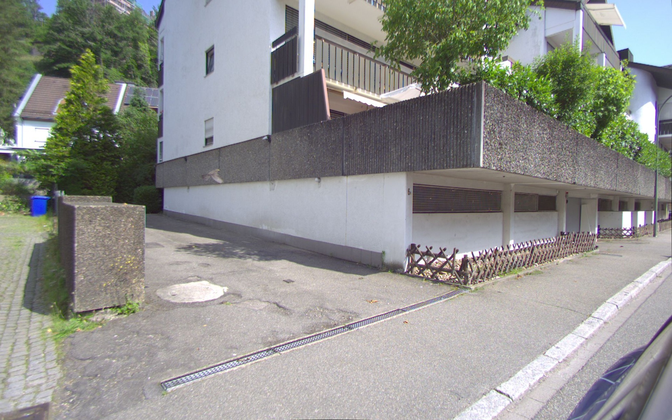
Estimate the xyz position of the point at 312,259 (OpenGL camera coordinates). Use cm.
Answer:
(-44, -115, -780)

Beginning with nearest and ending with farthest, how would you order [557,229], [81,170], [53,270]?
[53,270] < [557,229] < [81,170]

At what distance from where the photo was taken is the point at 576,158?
8751 millimetres

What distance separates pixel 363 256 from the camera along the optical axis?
24.8 feet

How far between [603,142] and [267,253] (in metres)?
10.4

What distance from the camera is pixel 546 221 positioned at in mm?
12403

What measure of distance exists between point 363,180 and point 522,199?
21.4 feet

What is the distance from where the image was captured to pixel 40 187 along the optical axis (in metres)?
20.8

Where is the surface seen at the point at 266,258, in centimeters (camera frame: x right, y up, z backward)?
(-145, -112, -775)

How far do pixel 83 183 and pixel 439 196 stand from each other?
805 inches

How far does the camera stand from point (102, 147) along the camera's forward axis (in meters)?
20.6

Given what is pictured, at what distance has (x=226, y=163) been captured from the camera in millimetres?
12655

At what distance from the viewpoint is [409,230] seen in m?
6.81

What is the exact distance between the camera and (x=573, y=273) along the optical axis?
7.20 metres

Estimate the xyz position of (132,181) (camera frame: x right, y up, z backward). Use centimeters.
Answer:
(-1324, 159, -2318)

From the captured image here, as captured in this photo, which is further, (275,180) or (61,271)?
(275,180)

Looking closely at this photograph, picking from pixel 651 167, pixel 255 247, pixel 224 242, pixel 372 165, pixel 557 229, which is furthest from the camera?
pixel 651 167

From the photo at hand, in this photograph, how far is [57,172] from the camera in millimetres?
18462

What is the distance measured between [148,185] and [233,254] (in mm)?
17219

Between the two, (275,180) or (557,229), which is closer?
(275,180)

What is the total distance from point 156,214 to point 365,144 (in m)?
15.4

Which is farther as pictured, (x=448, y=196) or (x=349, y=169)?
(x=448, y=196)

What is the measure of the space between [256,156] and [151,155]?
49.5 feet
